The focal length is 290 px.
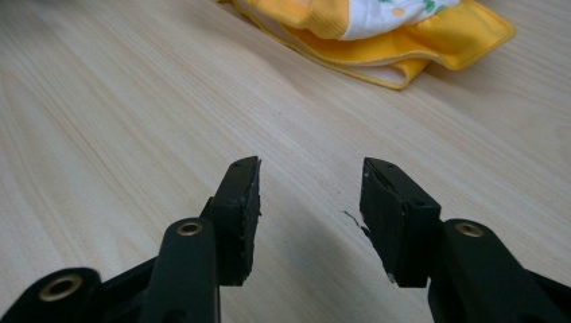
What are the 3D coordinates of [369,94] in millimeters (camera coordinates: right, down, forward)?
(49, -38, 169)

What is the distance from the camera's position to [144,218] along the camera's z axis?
0.13 meters

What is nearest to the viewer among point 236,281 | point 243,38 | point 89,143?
point 236,281

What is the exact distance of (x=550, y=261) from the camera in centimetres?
12.2

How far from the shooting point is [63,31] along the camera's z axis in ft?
0.66

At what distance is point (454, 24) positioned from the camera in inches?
6.12

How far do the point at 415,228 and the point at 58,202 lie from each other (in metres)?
0.16

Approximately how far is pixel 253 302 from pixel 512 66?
0.20 meters

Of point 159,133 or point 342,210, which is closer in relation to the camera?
point 342,210

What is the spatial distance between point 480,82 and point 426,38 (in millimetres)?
45

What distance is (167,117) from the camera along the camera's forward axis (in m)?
0.16

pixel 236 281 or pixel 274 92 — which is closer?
pixel 236 281

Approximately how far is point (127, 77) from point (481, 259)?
19.6 cm

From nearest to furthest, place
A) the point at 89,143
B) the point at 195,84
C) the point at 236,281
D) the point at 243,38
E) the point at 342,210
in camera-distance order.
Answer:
the point at 236,281
the point at 342,210
the point at 89,143
the point at 195,84
the point at 243,38

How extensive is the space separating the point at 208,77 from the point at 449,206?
5.85 inches

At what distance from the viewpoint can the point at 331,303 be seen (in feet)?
0.38

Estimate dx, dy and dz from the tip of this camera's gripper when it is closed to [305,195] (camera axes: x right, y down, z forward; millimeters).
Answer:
(1, 10, 27)

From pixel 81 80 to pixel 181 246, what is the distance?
17.0 centimetres

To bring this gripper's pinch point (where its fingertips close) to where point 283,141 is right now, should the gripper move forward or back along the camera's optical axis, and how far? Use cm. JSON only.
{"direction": "forward", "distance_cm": 4.2}

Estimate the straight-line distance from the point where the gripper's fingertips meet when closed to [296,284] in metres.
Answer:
0.04

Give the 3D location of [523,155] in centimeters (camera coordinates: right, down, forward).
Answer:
(12.1, -0.3, 14.8)

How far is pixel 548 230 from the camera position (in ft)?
0.42

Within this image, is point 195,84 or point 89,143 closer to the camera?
point 89,143

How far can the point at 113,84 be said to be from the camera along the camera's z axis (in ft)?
0.58

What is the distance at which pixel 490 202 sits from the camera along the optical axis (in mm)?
136

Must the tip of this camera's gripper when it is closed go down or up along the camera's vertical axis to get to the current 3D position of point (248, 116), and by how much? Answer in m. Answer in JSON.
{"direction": "up", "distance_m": 0.031}

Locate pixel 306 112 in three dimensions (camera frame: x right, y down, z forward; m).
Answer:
(0.012, -0.027, 0.163)
